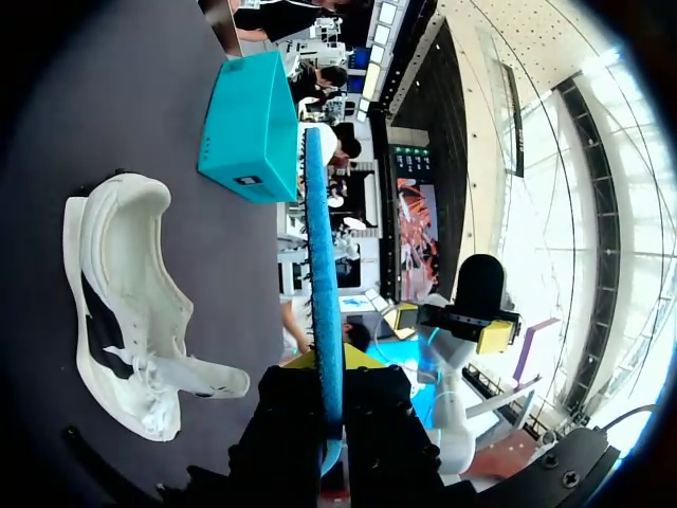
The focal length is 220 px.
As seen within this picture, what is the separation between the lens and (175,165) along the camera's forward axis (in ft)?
0.87

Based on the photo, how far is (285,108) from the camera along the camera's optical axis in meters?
0.57

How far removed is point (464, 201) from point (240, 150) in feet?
20.35

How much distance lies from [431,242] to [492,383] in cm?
448.7

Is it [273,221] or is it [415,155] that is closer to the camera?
[273,221]

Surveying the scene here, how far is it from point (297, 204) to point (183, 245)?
2.32 metres

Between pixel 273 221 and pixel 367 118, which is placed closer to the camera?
pixel 273 221

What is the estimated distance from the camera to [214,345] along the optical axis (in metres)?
0.39

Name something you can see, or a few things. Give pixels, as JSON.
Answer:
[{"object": "shoe", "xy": [127, 308]}, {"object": "insole", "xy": [322, 296]}]

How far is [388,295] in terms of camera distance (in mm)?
7070

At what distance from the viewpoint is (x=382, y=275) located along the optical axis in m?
7.09

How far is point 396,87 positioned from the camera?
5.81m

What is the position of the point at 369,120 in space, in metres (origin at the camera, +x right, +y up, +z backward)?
(1.197, 4.988, -6.863)

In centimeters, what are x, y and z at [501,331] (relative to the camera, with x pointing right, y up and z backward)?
(13.5, -5.9, -13.9)

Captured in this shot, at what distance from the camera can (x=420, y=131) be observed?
250.89 inches

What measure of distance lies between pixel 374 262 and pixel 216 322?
22.598 ft

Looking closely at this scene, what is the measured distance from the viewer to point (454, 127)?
4.92 meters
